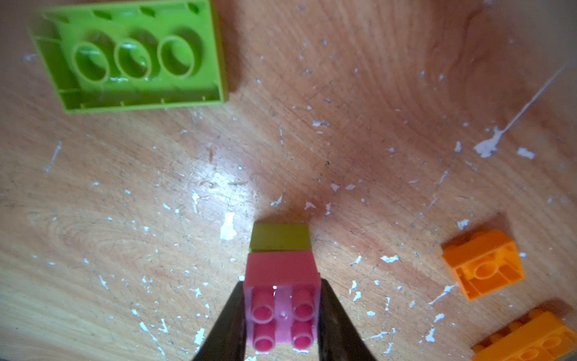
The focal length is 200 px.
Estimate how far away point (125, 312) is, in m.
0.150
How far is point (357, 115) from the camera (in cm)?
9.5
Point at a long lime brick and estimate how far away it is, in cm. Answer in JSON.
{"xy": [131, 59], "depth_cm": 8.0}
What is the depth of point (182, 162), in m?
0.104
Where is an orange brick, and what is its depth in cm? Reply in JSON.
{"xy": [483, 265], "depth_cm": 11.6}
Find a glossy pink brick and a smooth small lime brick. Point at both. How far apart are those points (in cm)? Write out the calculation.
Glossy pink brick: pixel (281, 268), depth ≈ 8.8 cm
Smooth small lime brick: pixel (279, 236), depth ≈ 10.8 cm
Offset in the image plane ≈ 0.7 cm
Depth offset = 10.8 - 8.8 = 2.0 cm
Total distance = sqrt(offset in the image plane^2 + depth offset^2) = sqrt(0.7^2 + 2.0^2) = 2.1 cm
